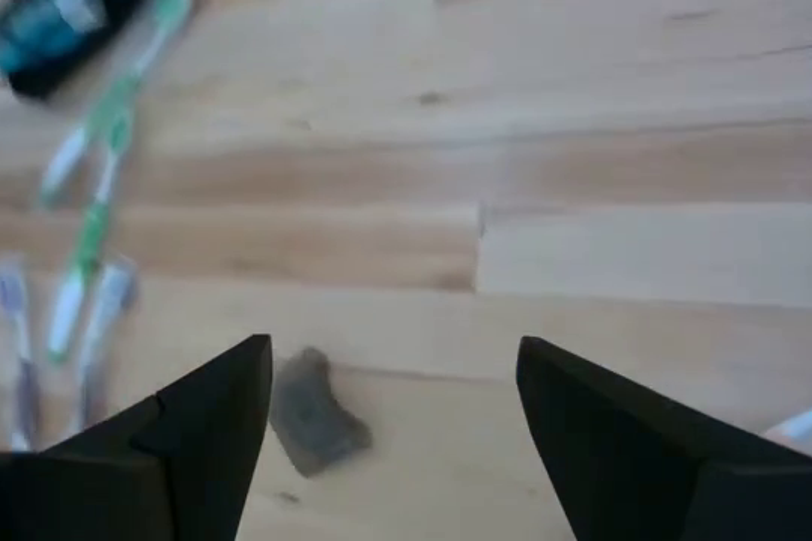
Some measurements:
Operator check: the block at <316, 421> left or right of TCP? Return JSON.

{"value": "left"}

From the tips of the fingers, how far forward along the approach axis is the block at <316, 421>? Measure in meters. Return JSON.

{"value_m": 0.13}

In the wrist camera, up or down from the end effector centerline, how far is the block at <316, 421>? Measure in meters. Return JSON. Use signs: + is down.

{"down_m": 0.11}

